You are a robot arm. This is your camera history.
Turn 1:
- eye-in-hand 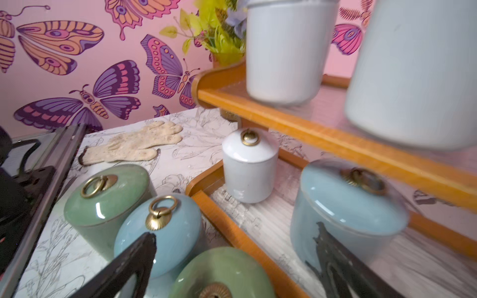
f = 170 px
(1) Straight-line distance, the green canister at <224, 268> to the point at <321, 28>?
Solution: 17.8 centimeters
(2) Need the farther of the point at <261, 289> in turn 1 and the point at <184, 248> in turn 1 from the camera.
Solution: the point at <184, 248> in turn 1
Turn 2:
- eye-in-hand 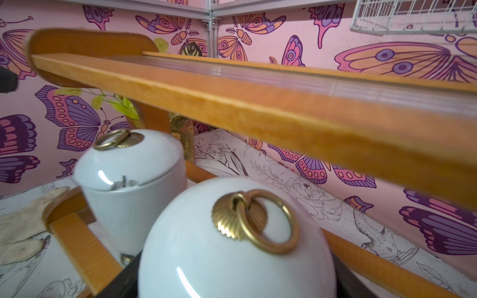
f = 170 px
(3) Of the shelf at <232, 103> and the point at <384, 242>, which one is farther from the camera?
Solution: the point at <384, 242>
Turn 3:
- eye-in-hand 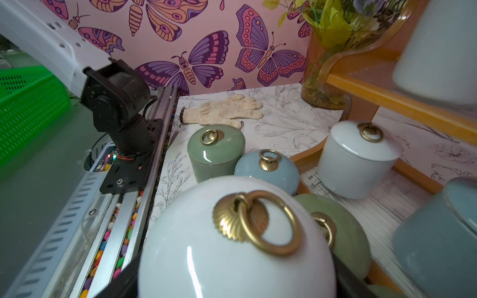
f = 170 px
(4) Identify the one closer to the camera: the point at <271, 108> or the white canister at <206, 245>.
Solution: the white canister at <206, 245>
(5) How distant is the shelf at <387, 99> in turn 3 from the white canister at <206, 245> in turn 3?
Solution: 18.2 centimeters
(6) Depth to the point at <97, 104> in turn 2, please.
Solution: 49.4 centimeters
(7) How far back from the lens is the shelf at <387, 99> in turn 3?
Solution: 14.5 centimeters
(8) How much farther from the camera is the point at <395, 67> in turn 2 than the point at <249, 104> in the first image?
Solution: 15.0 centimeters
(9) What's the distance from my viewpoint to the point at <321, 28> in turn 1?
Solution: 12.2 centimeters
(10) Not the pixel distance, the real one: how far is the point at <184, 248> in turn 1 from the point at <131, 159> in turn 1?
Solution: 28.7 centimeters
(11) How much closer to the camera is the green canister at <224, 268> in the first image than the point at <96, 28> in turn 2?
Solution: 31.3 centimeters
